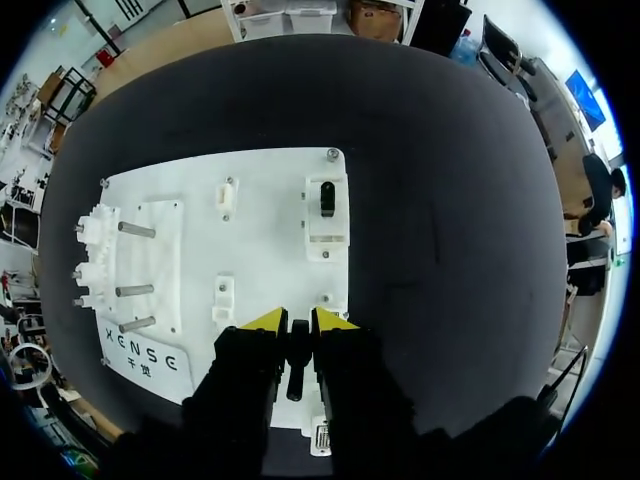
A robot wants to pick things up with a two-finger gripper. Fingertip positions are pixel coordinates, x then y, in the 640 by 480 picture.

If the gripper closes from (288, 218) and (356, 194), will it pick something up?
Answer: Yes

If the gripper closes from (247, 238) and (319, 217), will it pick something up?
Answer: No

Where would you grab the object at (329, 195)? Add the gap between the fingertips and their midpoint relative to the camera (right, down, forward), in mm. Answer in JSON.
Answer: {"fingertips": [[301, 208], [349, 207]], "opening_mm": 31, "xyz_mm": [12, -16, 135]}

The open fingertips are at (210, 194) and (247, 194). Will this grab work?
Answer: Yes

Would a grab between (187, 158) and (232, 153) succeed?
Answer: No

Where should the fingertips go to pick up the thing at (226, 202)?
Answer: [[209, 198], [247, 197]]

